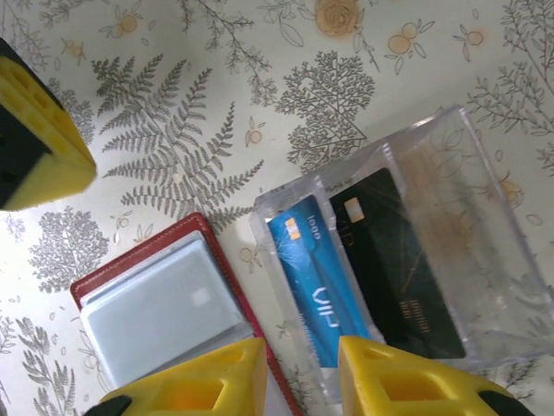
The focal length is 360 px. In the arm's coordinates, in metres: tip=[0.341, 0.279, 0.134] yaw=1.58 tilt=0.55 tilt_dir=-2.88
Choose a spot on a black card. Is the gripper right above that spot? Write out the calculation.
Black card: pixel (397, 263)
Spot straight below the gripper: (327, 304)
Offset right in the image ≈ 0.033 m
Offset up in the image ≈ 0.020 m
Image right, in the arm's axes = (cos(yaw), sin(yaw)) = (cos(1.58), sin(1.58)) = (-0.009, 1.000)
Image up, in the arm's axes = (-sin(yaw), cos(yaw)) = (-1.000, -0.009)
Move = offset right · image right + offset up · image up = 0.033 · (-0.009, 1.000) + 0.020 · (-1.000, -0.009) = (-0.020, 0.033) m
New position = tip + move = (0.341, 0.279) + (-0.020, 0.033) = (0.321, 0.312) m
Length of the move = √((-0.020)² + 0.033²) = 0.039 m
Lined up (within 0.02 m)? 0.039 ≥ 0.02, so no
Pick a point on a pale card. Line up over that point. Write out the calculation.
Pale card: pixel (162, 305)
Spot straight below the gripper: (327, 304)
Offset right in the image ≈ -0.102 m
Offset up in the image ≈ -0.005 m
Image right, in the arm's axes = (cos(yaw), sin(yaw)) = (cos(1.58), sin(1.58)) = (-0.009, 1.000)
Image up, in the arm's axes = (-sin(yaw), cos(yaw)) = (-1.000, -0.009)
Move = offset right · image right + offset up · image up = -0.102 · (-0.009, 1.000) + (-0.005) · (-1.000, -0.009) = (0.006, -0.102) m
New position = tip + move = (0.341, 0.279) + (0.006, -0.102) = (0.347, 0.177) m
Length of the move = √(0.006² + (-0.102)²) = 0.102 m
Lined up before moving (within 0.02 m)? 0.102 ≥ 0.02, so no
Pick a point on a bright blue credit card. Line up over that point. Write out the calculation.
Bright blue credit card: pixel (319, 282)
Spot straight below the gripper: (327, 304)
Offset right in the image ≈ -0.004 m
Offset up in the image ≈ 0.011 m
Image right, in the arm's axes = (cos(yaw), sin(yaw)) = (cos(1.58), sin(1.58)) = (-0.009, 1.000)
Image up, in the arm's axes = (-sin(yaw), cos(yaw)) = (-1.000, -0.009)
Move = offset right · image right + offset up · image up = -0.004 · (-0.009, 1.000) + 0.011 · (-1.000, -0.009) = (-0.011, -0.004) m
New position = tip + move = (0.341, 0.279) + (-0.011, -0.004) = (0.330, 0.275) m
Length of the move = √((-0.011)² + (-0.004)²) = 0.012 m
Lined up before moving (within 0.02 m)? 0.012 < 0.02, so yes
